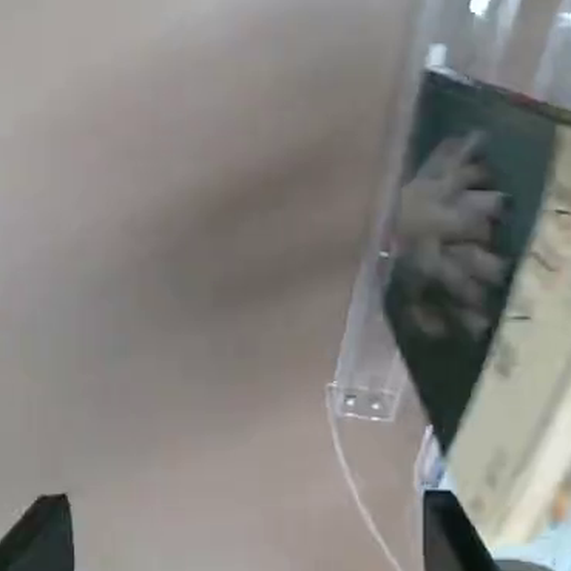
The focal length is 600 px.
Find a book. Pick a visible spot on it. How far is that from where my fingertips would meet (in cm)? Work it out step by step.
Where the fingertips would meet: at (253, 496), depth: about 15.6 cm
Book: at (519, 306), depth: about 23.5 cm
Ahead = object depth - fingertip depth = 23.5 - 15.6 = 7.9 cm
Right of the fingertips: about 10.0 cm
Down from the fingertips: about -4.7 cm
Distance = sqrt(ahead^2 + right^2 + down^2) = sqrt(7.9^2 + 10.0^2 + (-4.7)^2) = 13.6 cm
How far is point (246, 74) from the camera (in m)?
0.363
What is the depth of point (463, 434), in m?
0.269
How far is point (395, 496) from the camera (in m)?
0.507
